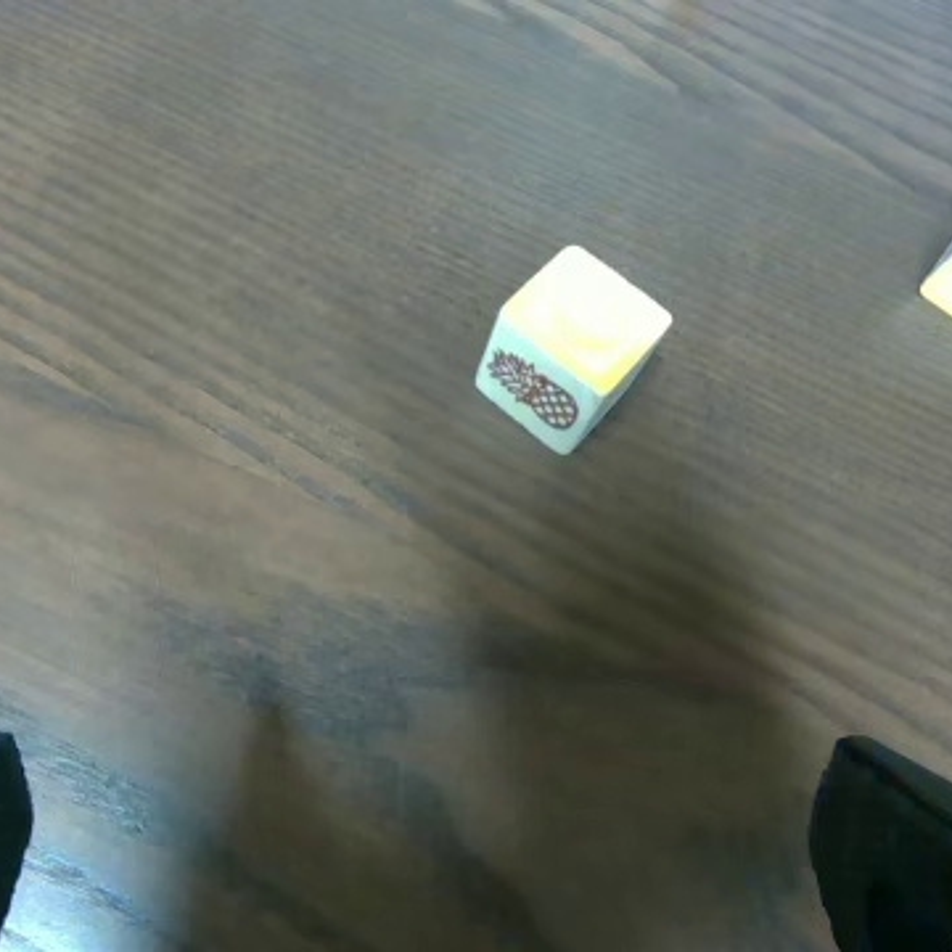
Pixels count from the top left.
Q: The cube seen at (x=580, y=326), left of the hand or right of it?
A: right
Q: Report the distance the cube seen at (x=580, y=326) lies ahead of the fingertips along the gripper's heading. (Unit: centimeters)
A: 10.9
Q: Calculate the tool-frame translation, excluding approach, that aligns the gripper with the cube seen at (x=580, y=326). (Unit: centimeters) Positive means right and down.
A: [3.6, -2.0]
